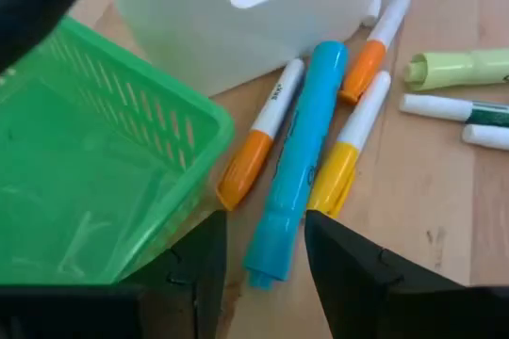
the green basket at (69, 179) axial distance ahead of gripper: 4.0 cm
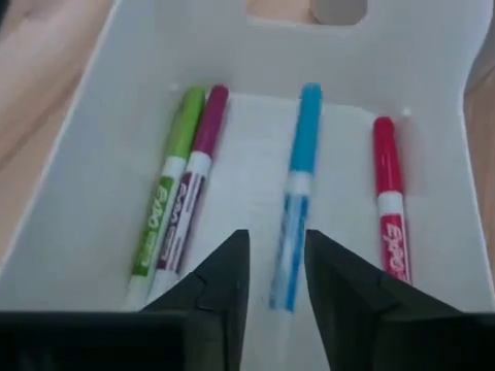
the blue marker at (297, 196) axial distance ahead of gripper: 5.4 cm
